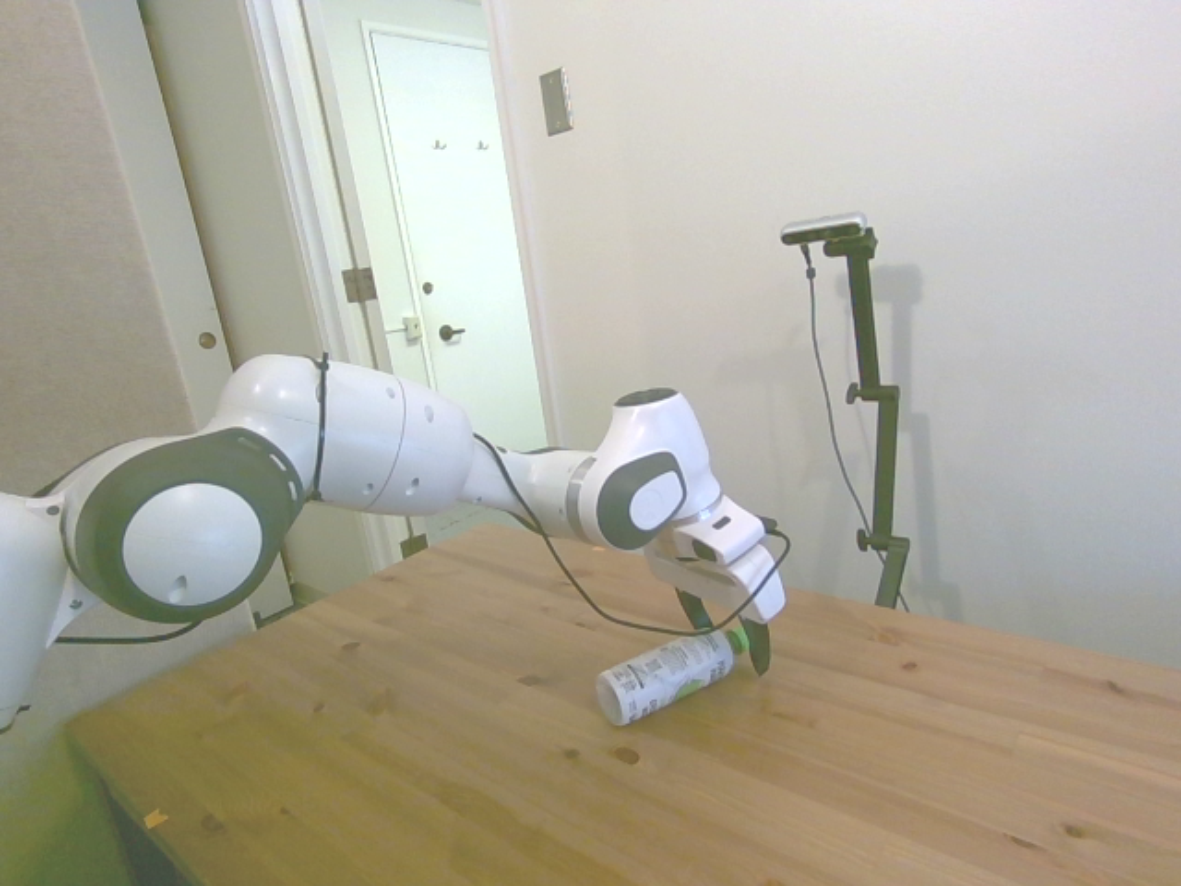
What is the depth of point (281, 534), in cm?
44.1
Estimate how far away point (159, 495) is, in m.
0.39
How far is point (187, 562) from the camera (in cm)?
39.1
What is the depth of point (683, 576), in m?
0.84
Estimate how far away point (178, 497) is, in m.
0.39
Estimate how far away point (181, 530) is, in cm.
38.9
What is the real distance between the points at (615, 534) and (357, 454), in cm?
26.5
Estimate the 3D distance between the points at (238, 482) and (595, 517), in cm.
33.6
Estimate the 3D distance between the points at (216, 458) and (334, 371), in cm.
11.9
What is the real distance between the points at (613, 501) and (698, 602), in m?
0.27
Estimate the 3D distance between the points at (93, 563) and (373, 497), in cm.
18.3
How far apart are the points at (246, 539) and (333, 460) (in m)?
0.10
